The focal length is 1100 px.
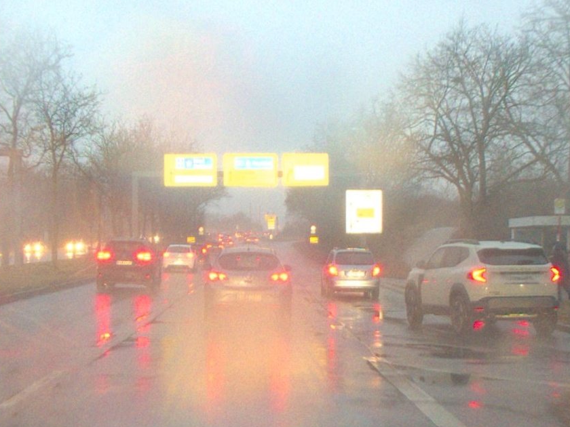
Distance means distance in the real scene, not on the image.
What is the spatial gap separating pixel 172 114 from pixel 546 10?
39722 millimetres

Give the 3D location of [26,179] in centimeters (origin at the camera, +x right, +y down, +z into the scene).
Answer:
(-1114, -137, 4724)

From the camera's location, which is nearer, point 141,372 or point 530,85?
point 530,85

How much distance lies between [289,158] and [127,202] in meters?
11.1

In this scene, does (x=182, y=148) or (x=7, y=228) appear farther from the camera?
(x=182, y=148)

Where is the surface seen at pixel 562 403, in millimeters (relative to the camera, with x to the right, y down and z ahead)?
(2717, 1781, 10731)

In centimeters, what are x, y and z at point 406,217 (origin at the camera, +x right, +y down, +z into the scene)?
(807, 23, 7304)

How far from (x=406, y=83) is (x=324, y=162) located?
7326 mm

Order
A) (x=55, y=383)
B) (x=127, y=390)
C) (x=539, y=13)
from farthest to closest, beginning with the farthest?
(x=127, y=390), (x=539, y=13), (x=55, y=383)

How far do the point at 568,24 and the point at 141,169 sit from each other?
40.7m

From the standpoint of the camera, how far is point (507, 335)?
60.7 ft

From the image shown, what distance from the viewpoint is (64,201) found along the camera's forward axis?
235ft

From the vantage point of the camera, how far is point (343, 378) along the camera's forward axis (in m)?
72.5

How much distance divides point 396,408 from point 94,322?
20.6 metres

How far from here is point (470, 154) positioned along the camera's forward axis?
5822 centimetres

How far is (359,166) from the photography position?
73188mm

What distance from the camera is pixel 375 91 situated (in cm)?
7271

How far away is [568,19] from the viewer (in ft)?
120

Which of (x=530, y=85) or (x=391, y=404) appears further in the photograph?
(x=391, y=404)

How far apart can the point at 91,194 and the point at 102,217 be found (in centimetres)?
156

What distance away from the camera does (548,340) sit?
1763cm

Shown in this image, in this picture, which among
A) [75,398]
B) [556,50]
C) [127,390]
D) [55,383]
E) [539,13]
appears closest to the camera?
[75,398]

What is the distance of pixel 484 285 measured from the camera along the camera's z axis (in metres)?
18.7
